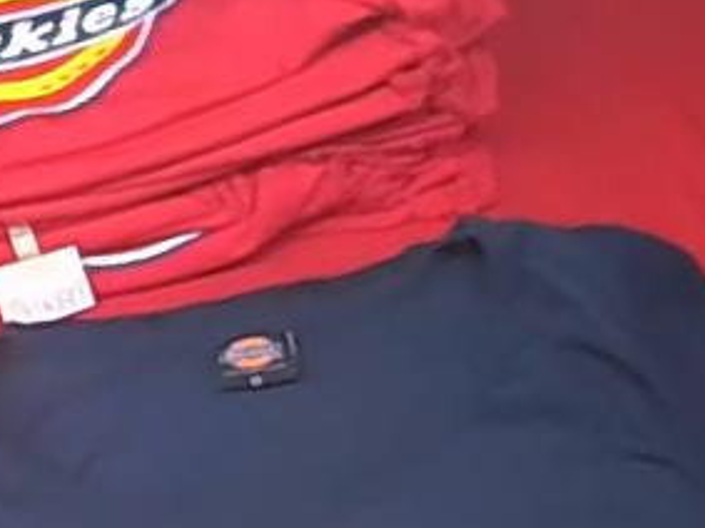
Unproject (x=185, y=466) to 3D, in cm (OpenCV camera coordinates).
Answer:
(-7.5, 9.3, 64.6)

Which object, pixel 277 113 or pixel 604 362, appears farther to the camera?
pixel 277 113

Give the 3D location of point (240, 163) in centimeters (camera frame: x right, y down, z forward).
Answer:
(-6.7, -6.2, 85.9)

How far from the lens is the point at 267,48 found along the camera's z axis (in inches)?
33.11

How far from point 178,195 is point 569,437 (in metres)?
0.319

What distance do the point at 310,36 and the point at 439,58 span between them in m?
0.084

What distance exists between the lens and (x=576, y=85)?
3.292ft

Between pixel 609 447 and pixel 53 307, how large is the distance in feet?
1.235

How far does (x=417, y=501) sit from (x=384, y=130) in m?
0.295

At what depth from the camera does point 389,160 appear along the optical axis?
883 mm

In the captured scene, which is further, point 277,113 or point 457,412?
point 277,113

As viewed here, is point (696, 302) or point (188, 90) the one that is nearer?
point (696, 302)

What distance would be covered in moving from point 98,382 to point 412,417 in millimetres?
149

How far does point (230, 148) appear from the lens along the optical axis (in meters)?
0.854

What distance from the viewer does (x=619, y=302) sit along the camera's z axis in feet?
2.238

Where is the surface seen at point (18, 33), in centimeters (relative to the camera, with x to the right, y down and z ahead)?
(-20.8, -14.5, 90.0)

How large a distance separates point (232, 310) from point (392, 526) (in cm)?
14.7

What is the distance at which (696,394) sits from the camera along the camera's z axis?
0.655 m

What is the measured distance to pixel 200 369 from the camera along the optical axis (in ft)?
2.241

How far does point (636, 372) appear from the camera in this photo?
66.2cm

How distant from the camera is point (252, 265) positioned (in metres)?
0.898
